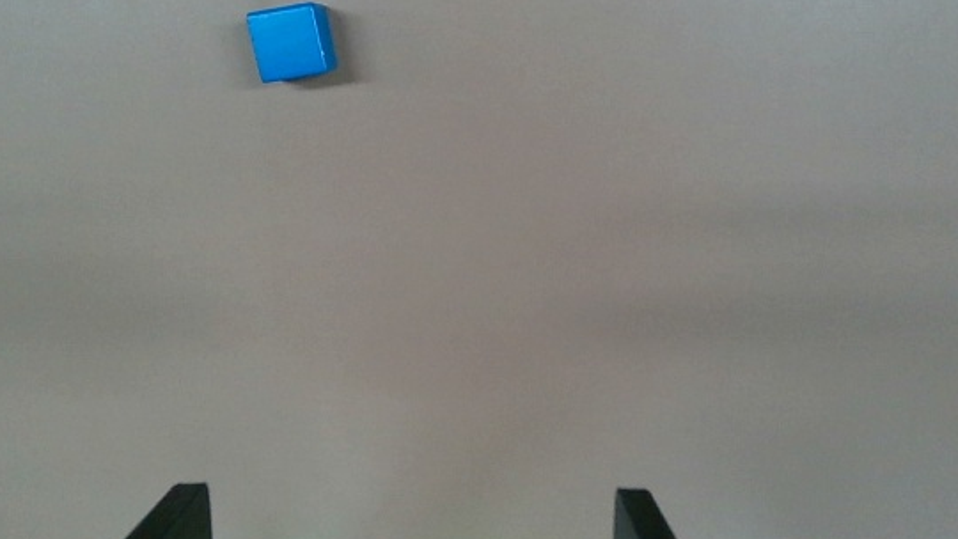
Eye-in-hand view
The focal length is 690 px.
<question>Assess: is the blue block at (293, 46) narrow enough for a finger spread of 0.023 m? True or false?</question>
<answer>false</answer>
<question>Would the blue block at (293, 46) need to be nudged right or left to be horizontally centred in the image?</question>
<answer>right</answer>
